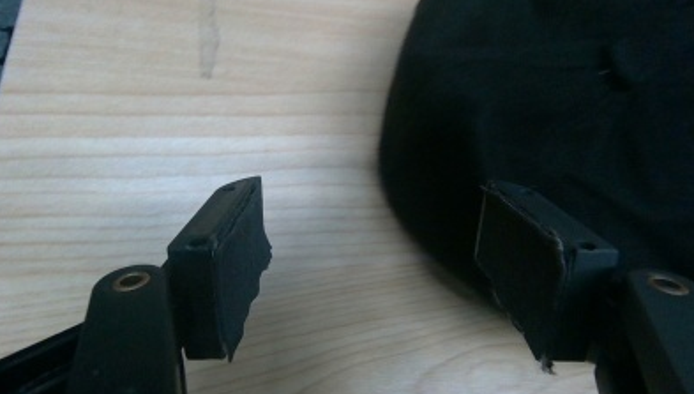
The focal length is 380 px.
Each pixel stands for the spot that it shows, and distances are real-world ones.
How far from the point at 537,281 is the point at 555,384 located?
0.351 ft

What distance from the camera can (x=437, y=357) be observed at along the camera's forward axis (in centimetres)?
15.1

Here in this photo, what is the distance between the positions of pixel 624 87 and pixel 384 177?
0.455ft

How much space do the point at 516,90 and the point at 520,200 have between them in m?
0.111

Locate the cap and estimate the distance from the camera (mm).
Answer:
(581,106), 192 mm

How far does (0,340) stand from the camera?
12.4 centimetres

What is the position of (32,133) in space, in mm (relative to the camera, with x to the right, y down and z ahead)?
(-126, -25, 149)

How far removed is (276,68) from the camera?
0.185m

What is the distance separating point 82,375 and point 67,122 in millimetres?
141

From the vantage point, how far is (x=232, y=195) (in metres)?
0.092

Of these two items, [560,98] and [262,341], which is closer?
[262,341]

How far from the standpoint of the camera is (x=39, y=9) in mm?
169

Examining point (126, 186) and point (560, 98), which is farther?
point (560, 98)

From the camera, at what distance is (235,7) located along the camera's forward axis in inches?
7.62

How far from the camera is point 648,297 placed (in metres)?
0.063

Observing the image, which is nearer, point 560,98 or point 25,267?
point 25,267

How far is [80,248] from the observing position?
13.8cm

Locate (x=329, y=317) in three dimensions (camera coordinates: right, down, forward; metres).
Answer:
(-0.007, 0.046, 0.148)
